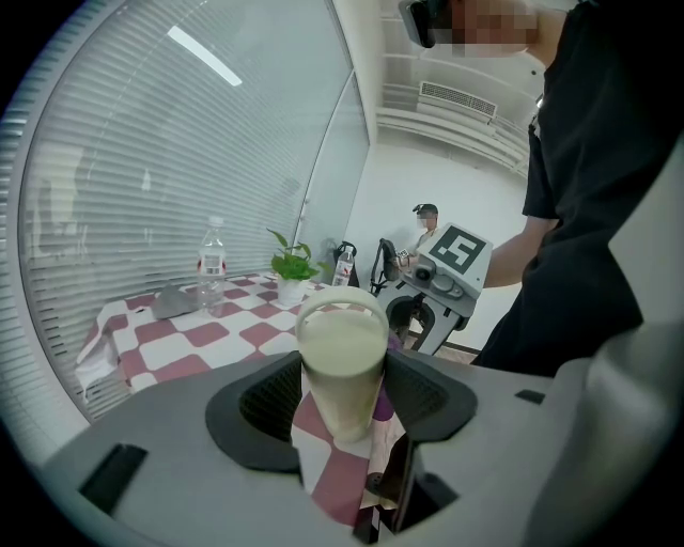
The camera sees point column 468, row 156 at a depth of 1.743 metres.
The cream drink container at column 339, row 370 appears at a camera distance of 0.084 metres.
Measured from the camera, the closer of point column 359, row 199 and point column 325, row 202 is point column 325, row 202.
The distance between the camera and point column 383, row 212 comes out to 1.946 metres.
Measured from the camera, the farther of point column 296, row 213 and point column 447, row 267 is point column 296, row 213.
From the lens, point column 305, row 263 is about 0.498 metres away.
